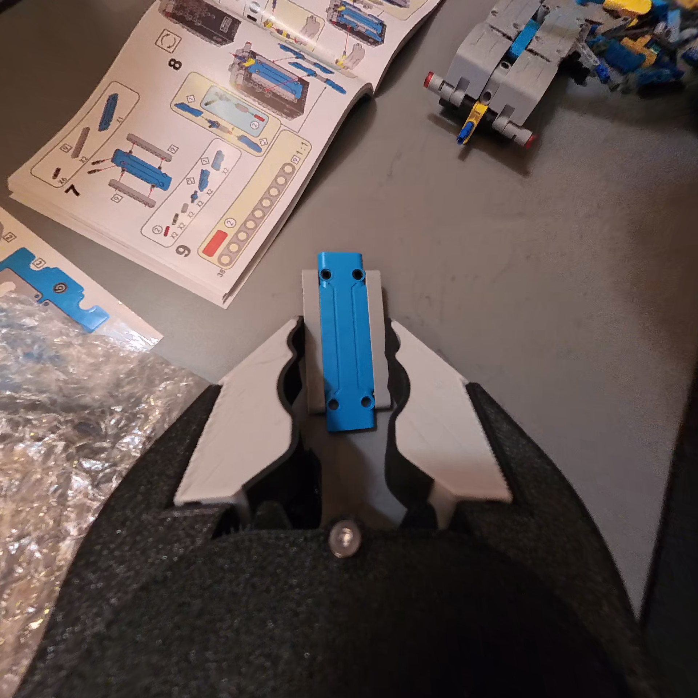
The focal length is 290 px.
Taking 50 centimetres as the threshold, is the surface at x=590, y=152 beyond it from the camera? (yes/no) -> No
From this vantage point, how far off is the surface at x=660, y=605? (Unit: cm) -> Around 13.3 centimetres
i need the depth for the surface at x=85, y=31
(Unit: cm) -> Around 18.4 centimetres
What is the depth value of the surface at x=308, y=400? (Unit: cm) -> Around 13.8 centimetres
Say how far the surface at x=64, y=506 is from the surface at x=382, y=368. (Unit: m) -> Around 0.120 metres
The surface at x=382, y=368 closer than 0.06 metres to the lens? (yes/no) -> No
